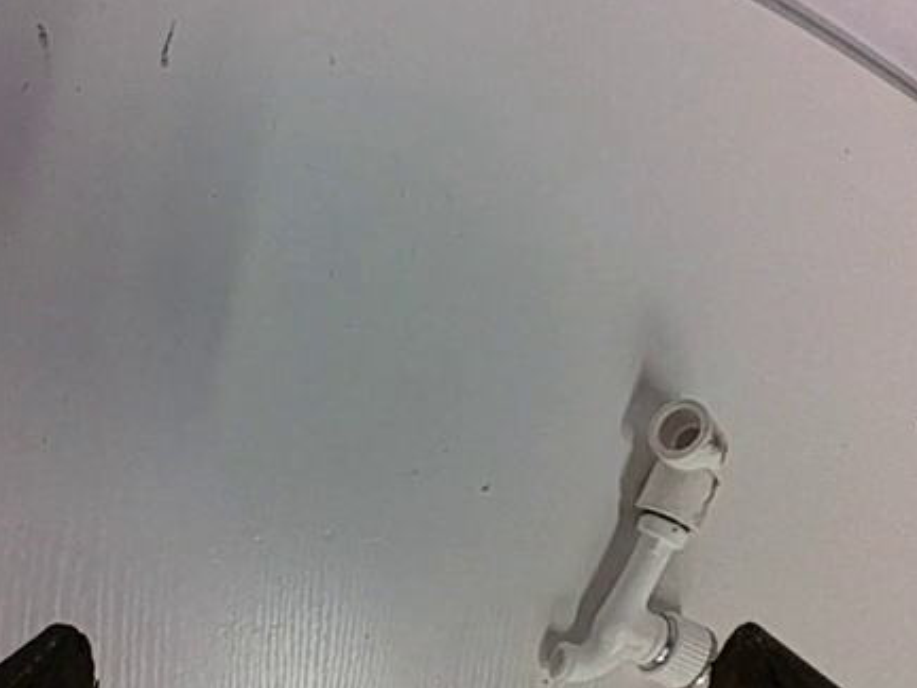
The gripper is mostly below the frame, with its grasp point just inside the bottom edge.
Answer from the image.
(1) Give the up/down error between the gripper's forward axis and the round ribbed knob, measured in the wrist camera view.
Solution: Nudge it 24.8 cm down.
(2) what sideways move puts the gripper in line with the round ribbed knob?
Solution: 15.1 cm to the right or so.
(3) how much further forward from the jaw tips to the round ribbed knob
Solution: Still 17.0 cm.
